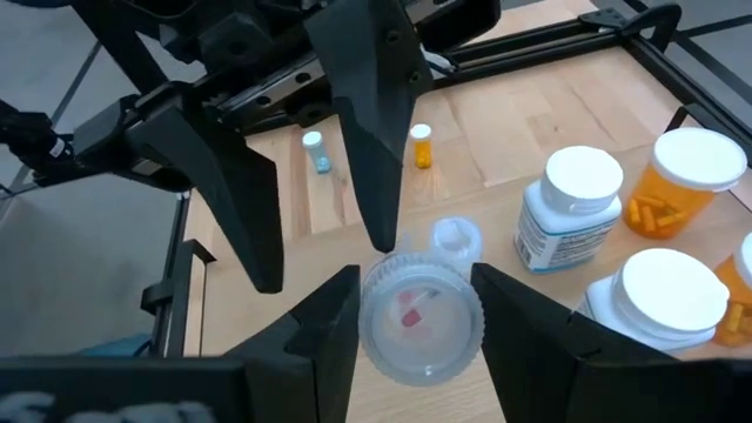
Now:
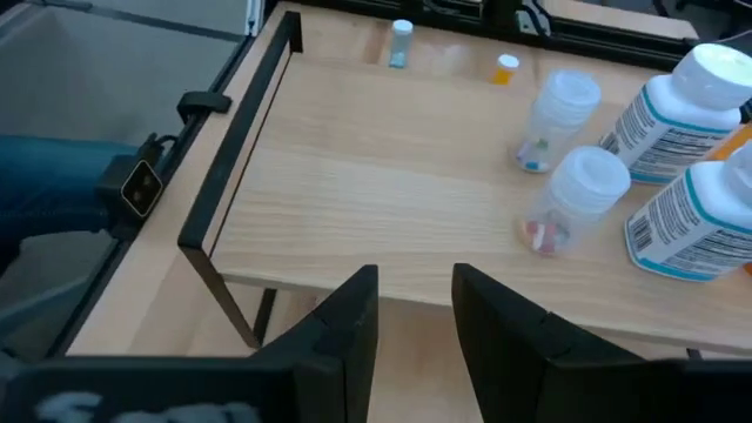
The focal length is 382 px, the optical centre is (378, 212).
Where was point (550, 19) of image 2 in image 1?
[449, 56]
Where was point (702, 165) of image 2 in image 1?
[595, 291]
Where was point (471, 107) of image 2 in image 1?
hidden
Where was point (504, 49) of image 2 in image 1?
[417, 106]
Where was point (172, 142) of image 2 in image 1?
[146, 349]
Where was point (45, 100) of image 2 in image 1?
[44, 282]
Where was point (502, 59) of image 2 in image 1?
[414, 132]
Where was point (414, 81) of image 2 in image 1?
[325, 243]
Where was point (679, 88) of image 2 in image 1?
[551, 204]
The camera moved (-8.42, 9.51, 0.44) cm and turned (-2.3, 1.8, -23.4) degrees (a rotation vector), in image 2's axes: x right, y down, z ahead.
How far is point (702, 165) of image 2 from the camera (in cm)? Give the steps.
Same point in image 1: (595, 291)
Lens distortion: small
Corrected for the turn = (595, 291) rotated by (2.3, -1.8, 23.4) degrees = (533, 349)
Parallax in y = 349 - 165 = 184 px
Pixels from centre = 349 - 212 = 137 px
Depth = (focal length * move down - pixels from centre * move ahead) / parallax = (382 * 9.51 - 137 * 0.44) / 184 = (3632.82 - 60.28) / 184 = 3572.54 / 184 = 19.4 cm
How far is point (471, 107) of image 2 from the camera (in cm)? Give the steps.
Same point in image 1: hidden, so can't triangulate
Depth: about 29.0 cm
